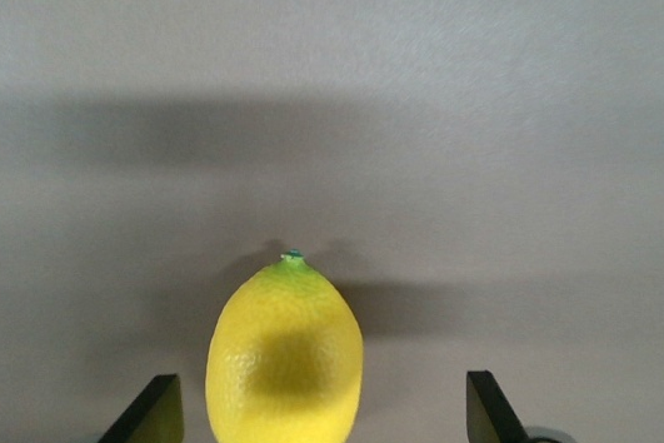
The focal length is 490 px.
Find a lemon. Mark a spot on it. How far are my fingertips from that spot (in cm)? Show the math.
Where the fingertips would meet: at (325, 378), depth ≈ 16.4 cm
Lemon: at (285, 347), depth ≈ 15.7 cm
Ahead = object depth - fingertip depth = 15.7 - 16.4 = -0.7 cm
Right of the fingertips ≈ -1.2 cm
Down from the fingertips ≈ -1.3 cm
Distance = √(ahead² + right² + down²) = √((-0.7)² + (-1.2)² + (-1.3)²) = 1.9 cm
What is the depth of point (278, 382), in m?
0.154
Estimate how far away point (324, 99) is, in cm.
19.5
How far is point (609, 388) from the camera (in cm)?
22.7
